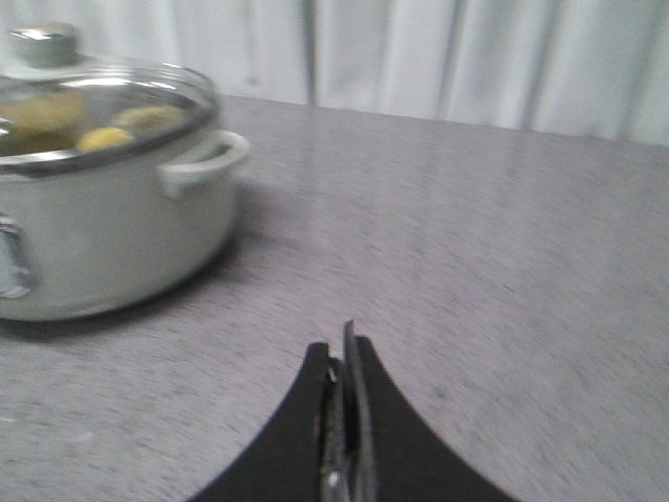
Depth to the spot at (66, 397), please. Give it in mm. 345
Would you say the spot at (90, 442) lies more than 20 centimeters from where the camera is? yes
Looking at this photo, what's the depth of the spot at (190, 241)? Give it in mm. 401
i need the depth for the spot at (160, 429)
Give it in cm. 32.6
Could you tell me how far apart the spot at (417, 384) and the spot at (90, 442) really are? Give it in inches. 8.3
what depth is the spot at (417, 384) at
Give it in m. 0.355
